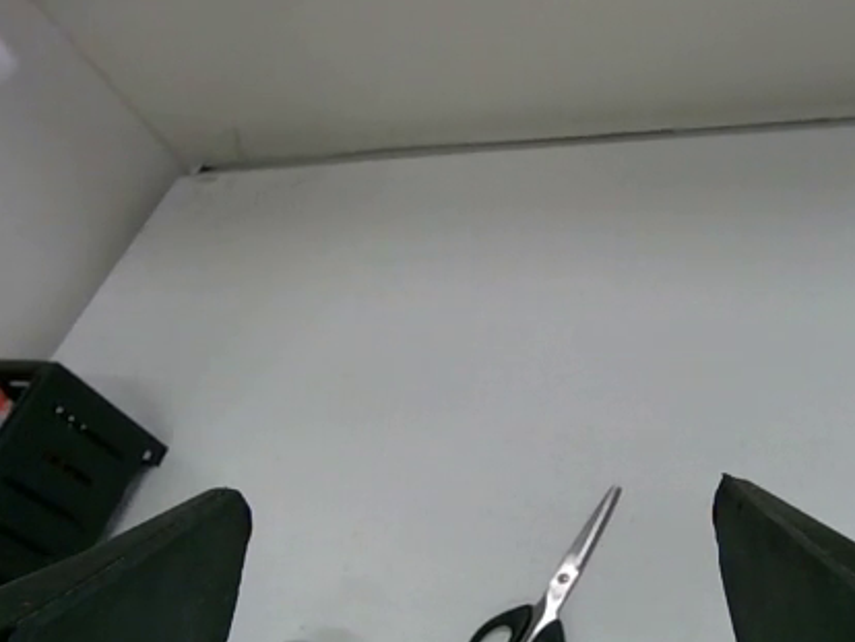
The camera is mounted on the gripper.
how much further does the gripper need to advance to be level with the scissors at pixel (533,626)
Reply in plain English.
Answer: 13.0 centimetres forward.
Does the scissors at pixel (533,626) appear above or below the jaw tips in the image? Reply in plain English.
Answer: In the image, the scissors at pixel (533,626) is below the jaw tips.
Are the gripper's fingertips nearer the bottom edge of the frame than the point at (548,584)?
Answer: No.
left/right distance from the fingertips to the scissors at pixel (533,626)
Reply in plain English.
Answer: Close to 2.2 centimetres right.
